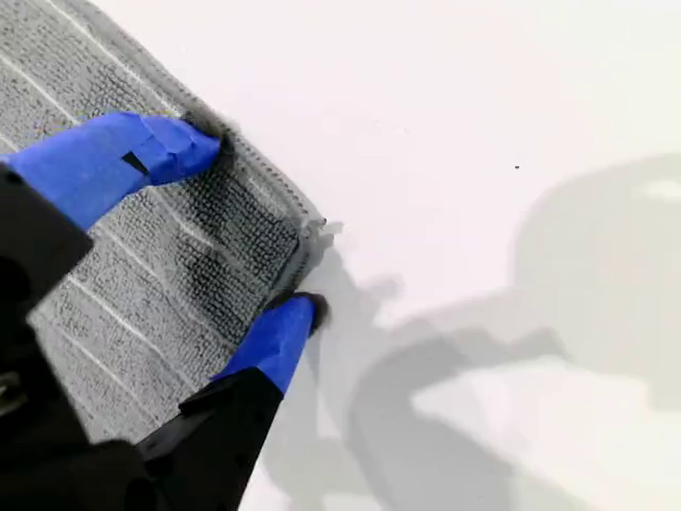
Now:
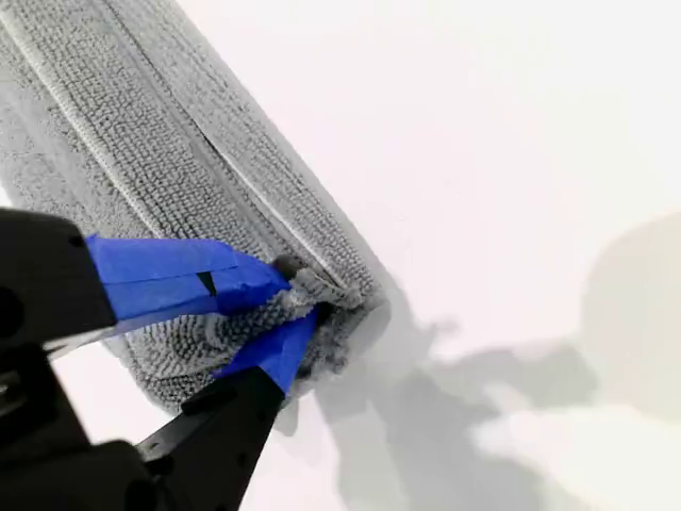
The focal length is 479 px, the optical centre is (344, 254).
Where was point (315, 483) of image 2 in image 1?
out of view
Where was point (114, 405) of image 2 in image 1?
out of view
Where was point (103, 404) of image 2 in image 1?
out of view
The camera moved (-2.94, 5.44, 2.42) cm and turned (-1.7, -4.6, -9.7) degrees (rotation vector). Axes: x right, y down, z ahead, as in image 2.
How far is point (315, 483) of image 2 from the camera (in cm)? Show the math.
Match in image 1: out of view, so can't triangulate
Depth by eye: about 19.2 cm
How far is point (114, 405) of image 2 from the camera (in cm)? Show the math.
Match in image 1: out of view, so can't triangulate
Depth by eye: about 22.4 cm
